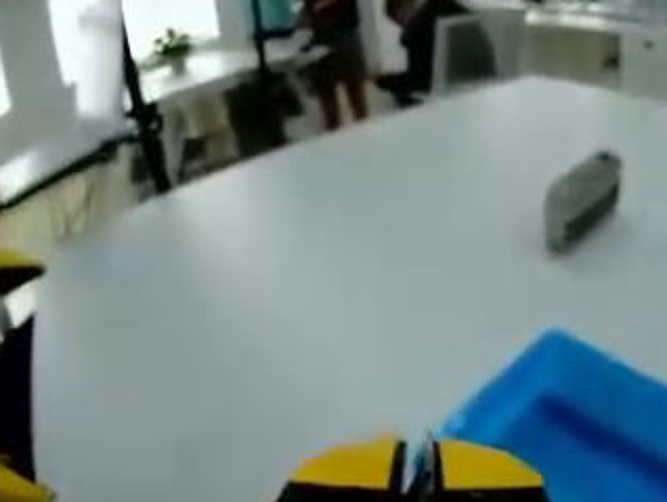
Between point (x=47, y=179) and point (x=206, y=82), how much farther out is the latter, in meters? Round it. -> 1.35
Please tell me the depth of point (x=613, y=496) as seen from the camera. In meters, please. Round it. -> 0.19
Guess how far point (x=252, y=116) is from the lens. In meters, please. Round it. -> 2.43
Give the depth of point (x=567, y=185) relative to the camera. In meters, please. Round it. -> 0.36
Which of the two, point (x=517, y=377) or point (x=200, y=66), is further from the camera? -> point (x=200, y=66)
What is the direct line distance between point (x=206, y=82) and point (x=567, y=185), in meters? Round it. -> 1.93
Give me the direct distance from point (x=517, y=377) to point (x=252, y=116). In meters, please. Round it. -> 2.42
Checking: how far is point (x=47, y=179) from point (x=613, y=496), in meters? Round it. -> 0.78
